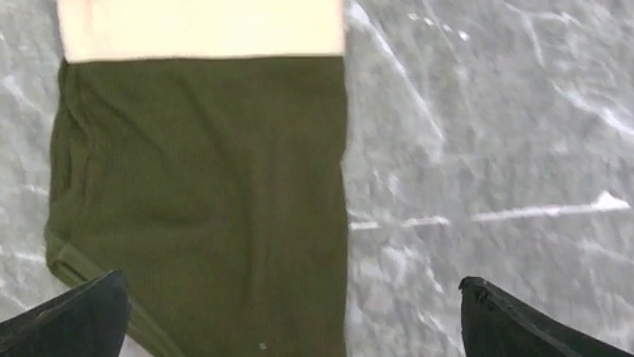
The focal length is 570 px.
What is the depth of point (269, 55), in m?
0.27
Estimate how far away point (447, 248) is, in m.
0.33
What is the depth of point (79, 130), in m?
0.27
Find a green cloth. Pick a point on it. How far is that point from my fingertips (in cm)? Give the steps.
Where the fingertips would meet: pixel (289, 285), depth ≈ 14.9 cm
Green cloth: pixel (198, 143), depth ≈ 28.0 cm
Ahead = object depth − fingertip depth = 28.0 − 14.9 = 13.1 cm
Right of the fingertips ≈ -5.0 cm
Down from the fingertips ≈ -5.3 cm
Distance = √(ahead² + right² + down²) = √(13.1² + (-5.0)² + (-5.3)²) = 15.0 cm
